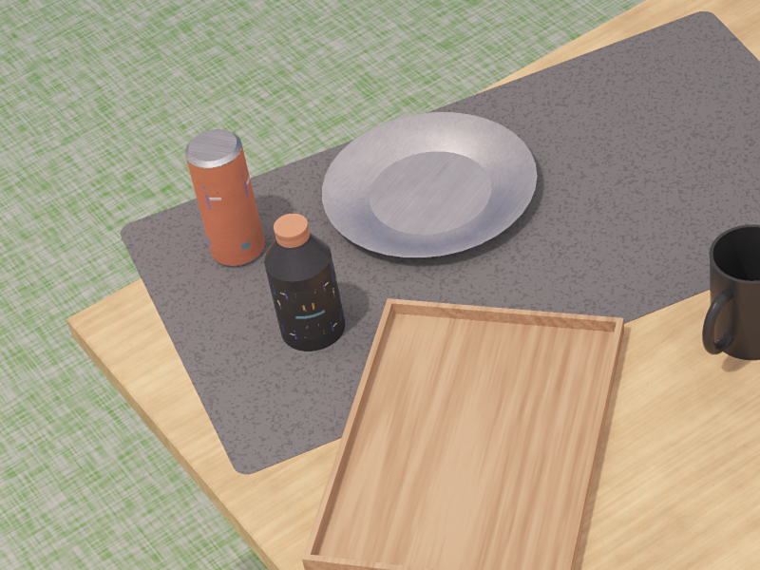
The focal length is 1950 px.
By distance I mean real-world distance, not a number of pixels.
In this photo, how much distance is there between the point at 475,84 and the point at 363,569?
1541 mm

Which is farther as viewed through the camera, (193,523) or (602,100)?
(193,523)

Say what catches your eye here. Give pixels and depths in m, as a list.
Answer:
- bottle (303,286): 1.717 m
- plate (428,184): 1.910 m

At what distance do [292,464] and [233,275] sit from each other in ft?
0.816

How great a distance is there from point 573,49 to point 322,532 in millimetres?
664

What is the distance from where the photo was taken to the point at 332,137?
296.5 cm

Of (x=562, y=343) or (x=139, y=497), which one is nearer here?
(x=562, y=343)

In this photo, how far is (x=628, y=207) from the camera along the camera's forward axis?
185.6cm

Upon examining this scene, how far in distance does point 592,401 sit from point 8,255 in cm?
140.0

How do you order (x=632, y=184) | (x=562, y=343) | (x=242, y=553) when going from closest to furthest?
(x=562, y=343), (x=632, y=184), (x=242, y=553)

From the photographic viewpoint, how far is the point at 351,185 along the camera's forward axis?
1.914 m

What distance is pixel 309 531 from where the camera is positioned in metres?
1.629

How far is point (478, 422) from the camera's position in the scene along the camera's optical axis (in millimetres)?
1685

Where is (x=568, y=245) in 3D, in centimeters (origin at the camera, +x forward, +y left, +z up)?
(183.0, -17.7, 3.7)

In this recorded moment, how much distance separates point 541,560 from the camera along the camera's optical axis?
1.572 metres

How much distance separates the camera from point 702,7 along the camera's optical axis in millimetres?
2061

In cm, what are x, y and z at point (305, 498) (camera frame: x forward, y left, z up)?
(165.5, 6.3, -18.1)

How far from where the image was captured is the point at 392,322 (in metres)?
1.784
